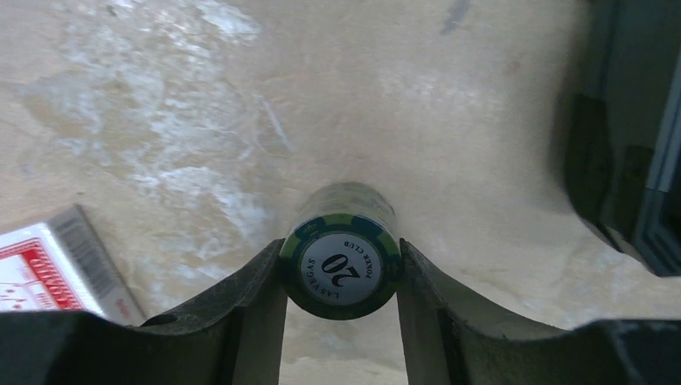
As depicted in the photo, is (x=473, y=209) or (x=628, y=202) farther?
(x=473, y=209)

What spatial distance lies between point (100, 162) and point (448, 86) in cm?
13.5

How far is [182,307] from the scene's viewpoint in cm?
8.4

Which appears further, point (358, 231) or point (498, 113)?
point (498, 113)

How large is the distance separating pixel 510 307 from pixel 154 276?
159 mm

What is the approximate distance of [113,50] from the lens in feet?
0.442

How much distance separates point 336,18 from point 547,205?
0.110m

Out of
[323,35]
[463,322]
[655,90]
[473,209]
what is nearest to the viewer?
[463,322]

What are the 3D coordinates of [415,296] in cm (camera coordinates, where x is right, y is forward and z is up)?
(2.1, 10.7, -3.0)

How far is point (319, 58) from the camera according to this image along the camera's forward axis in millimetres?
135

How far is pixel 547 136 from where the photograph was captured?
14.4 cm

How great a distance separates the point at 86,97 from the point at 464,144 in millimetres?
142

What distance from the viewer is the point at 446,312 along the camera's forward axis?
0.080 m

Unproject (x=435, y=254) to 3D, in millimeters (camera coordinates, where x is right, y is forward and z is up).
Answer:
(40, 160, -26)

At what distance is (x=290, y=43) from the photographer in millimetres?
134

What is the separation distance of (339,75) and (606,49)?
85 millimetres

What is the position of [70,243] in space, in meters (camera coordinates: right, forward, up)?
(-0.102, 0.143, -0.019)

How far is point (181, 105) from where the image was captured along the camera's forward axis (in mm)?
141

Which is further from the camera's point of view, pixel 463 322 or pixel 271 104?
pixel 271 104

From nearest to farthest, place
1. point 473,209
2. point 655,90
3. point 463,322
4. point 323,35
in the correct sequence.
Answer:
point 463,322 → point 655,90 → point 323,35 → point 473,209

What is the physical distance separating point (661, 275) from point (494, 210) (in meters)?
0.058

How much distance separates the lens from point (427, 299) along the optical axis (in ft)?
0.301

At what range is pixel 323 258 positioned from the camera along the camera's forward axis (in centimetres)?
12.1
